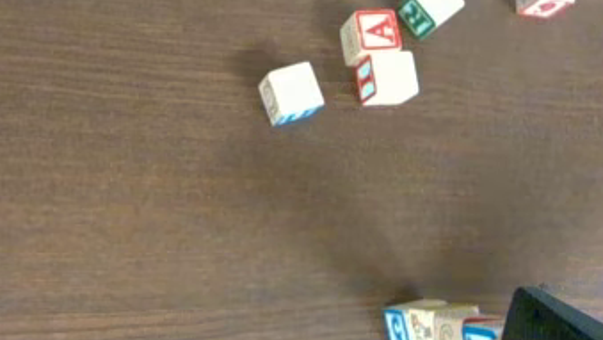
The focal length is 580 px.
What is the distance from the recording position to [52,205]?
1.146 feet

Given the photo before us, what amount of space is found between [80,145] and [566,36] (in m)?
0.387

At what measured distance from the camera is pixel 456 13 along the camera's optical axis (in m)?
0.461

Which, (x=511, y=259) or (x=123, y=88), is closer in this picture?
(x=123, y=88)

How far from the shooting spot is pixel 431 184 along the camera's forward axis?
42.8 cm

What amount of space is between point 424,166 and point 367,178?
0.147 ft

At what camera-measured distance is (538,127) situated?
0.462 metres

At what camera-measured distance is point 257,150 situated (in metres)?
0.395

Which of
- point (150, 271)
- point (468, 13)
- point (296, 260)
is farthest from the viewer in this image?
point (468, 13)

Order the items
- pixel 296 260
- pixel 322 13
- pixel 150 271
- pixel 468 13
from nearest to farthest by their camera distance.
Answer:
pixel 150 271 → pixel 296 260 → pixel 322 13 → pixel 468 13

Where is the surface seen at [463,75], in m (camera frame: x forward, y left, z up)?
(0.452, -0.120, 0.072)

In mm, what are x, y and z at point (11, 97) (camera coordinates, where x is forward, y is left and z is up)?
(353, 189, 47)

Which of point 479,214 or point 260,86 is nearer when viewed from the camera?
point 260,86

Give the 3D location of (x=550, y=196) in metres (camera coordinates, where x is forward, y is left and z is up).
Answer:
(0.453, -0.180, -0.018)

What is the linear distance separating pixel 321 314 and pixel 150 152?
0.502 feet

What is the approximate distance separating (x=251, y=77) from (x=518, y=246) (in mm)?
224

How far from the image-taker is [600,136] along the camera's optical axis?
0.476m

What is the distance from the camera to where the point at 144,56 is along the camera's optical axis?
383 millimetres

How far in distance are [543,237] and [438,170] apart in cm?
9.0

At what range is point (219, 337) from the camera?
36.7 cm

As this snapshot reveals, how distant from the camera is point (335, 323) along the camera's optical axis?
1.279ft

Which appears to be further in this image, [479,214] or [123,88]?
[479,214]
